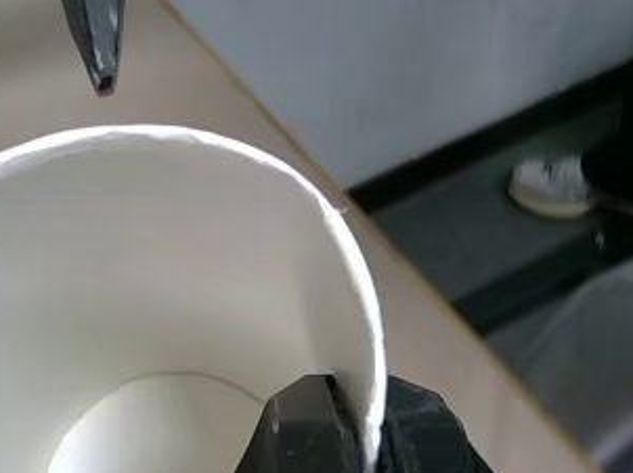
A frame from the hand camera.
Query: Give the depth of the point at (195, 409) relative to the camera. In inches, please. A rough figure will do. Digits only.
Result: 5
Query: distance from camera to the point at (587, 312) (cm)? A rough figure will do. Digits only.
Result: 48
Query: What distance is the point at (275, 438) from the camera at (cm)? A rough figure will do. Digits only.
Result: 7
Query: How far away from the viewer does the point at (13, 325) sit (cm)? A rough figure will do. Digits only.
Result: 11
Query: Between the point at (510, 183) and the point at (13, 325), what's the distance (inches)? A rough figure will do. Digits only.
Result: 51
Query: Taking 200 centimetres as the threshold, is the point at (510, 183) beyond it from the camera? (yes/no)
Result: No.
